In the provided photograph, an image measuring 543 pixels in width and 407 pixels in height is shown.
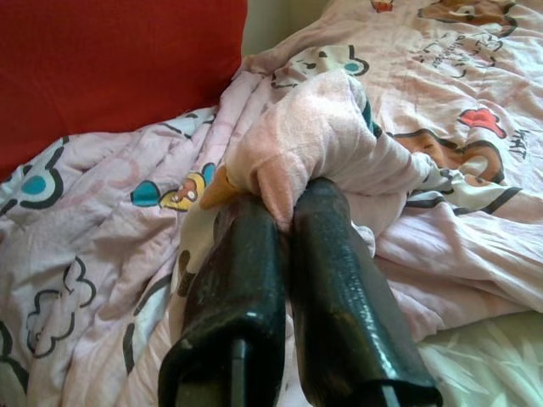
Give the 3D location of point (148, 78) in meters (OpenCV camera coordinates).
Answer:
(-0.192, -0.195, 0.539)

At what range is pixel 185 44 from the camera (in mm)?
562

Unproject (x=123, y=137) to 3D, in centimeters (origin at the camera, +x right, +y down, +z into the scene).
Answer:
(-22.5, -9.7, 52.3)

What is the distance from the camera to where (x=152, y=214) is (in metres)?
0.419

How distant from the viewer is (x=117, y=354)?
35.5 centimetres

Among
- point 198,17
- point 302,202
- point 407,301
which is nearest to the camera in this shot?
point 302,202

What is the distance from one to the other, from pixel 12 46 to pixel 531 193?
586mm

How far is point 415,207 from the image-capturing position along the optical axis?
0.381m

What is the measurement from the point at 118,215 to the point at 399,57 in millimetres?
602

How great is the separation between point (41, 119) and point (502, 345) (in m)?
0.581

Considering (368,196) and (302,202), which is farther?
(368,196)

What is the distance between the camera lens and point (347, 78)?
0.103 meters

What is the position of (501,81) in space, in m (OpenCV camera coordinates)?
(0.394, -0.202, 0.571)

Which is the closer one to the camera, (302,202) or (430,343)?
(302,202)

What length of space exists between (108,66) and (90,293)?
30.0cm

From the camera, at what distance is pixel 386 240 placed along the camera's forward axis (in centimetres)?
36.0

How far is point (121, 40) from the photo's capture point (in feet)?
1.492

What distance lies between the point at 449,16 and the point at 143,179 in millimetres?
758

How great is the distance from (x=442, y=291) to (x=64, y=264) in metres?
0.416

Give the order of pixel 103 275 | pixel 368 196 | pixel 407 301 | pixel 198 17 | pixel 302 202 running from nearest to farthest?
pixel 302 202 → pixel 368 196 → pixel 407 301 → pixel 103 275 → pixel 198 17

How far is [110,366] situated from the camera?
0.349 meters

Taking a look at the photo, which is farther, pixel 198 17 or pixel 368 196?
pixel 198 17

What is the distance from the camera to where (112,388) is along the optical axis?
0.336m
